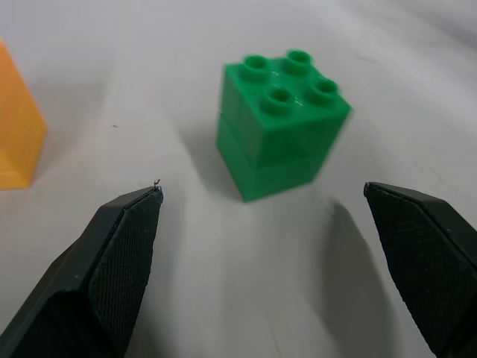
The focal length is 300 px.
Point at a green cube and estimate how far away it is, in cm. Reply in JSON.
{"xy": [284, 113], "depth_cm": 8.4}
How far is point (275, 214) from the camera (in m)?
0.106
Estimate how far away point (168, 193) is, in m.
0.107
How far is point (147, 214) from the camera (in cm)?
8.3
